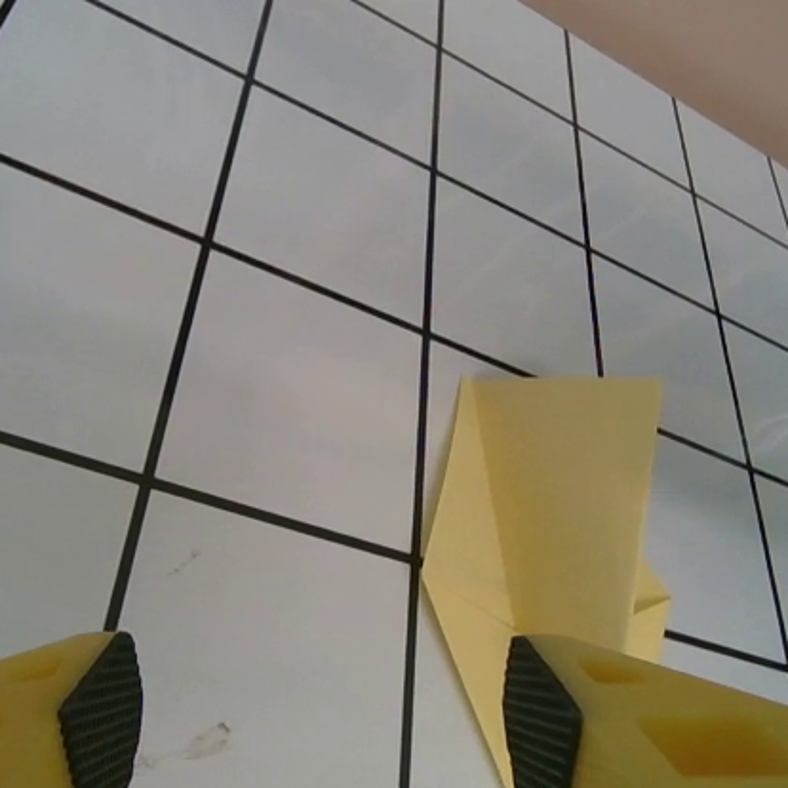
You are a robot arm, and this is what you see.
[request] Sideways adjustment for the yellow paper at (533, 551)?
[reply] Taken left-right from the claw, the yellow paper at (533, 551) is located 8.1 cm right.
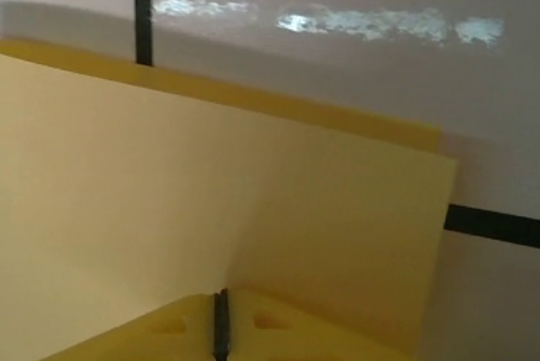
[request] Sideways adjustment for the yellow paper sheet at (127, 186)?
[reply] Taken left-right from the claw, the yellow paper sheet at (127, 186) is located 1.7 cm left.
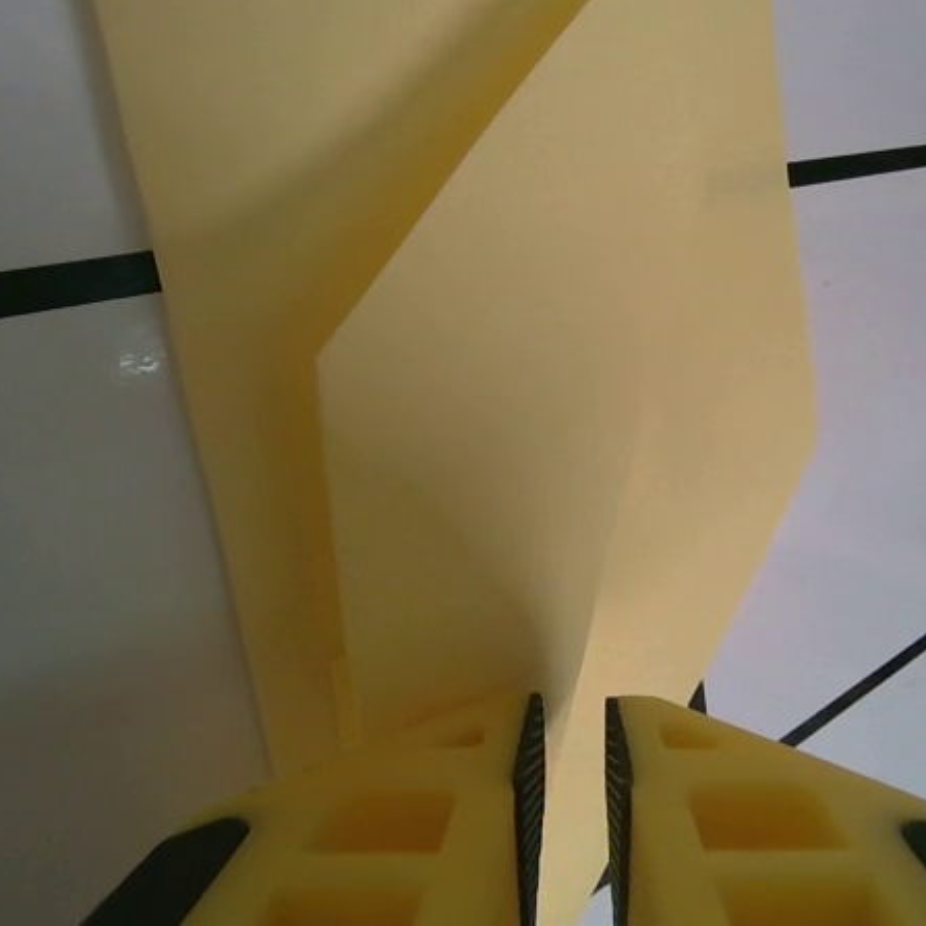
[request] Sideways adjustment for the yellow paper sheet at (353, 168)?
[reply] Taken left-right from the claw, the yellow paper sheet at (353, 168) is located 2.5 cm left.
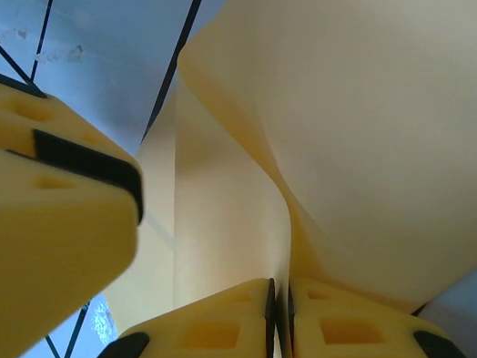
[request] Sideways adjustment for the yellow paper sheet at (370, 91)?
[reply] Taken left-right from the claw, the yellow paper sheet at (370, 91) is located 2.0 cm right.
